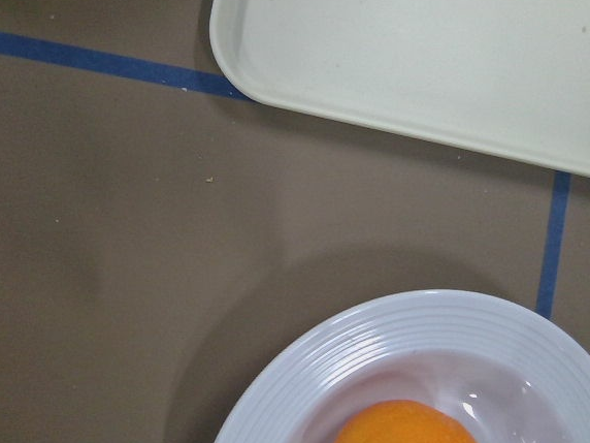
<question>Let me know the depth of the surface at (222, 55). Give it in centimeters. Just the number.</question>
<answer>22.3</answer>
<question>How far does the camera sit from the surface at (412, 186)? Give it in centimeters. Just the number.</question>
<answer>25.3</answer>
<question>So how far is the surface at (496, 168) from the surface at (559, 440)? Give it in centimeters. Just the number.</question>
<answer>14.1</answer>
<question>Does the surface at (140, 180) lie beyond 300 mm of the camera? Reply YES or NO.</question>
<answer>NO</answer>
